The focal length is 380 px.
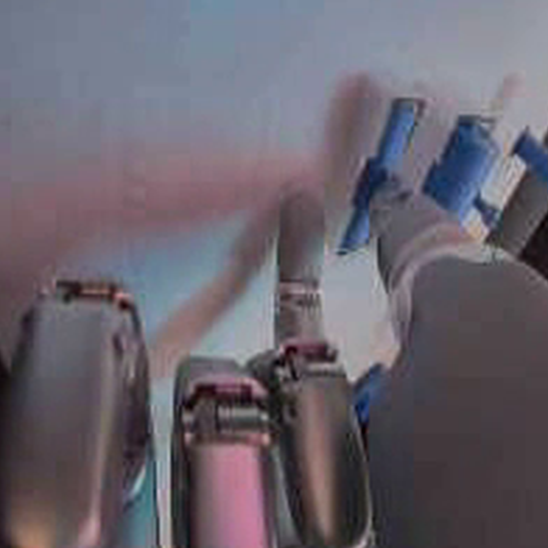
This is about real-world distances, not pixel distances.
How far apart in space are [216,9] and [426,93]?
95 mm

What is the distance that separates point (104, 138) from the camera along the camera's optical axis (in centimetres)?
7.9

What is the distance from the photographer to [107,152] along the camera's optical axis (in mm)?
81

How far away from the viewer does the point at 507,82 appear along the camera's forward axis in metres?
0.170

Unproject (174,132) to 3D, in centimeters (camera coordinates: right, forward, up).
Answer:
(-2.5, 9.0, 2.7)

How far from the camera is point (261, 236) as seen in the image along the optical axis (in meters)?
0.132

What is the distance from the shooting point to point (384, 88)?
0.123m

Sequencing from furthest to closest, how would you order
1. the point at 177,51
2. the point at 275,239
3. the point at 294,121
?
the point at 275,239
the point at 294,121
the point at 177,51

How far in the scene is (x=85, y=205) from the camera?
84 mm

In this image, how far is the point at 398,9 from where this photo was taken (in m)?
0.104

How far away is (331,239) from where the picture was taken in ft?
0.520

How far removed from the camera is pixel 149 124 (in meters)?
0.084

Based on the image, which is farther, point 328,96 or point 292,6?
point 328,96

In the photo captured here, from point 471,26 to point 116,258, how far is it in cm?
14.4

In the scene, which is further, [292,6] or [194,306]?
[194,306]

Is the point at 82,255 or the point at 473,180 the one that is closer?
the point at 82,255

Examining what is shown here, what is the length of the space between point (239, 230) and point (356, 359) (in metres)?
0.184

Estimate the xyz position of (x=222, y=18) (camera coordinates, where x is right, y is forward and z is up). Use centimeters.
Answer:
(-1.3, 7.9, 4.6)

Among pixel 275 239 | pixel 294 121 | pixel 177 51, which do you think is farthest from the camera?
pixel 275 239

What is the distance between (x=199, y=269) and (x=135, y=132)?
0.046 metres

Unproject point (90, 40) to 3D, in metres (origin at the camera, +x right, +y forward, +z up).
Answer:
(-0.037, 0.066, 0.036)

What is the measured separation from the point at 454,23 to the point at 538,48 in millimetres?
100
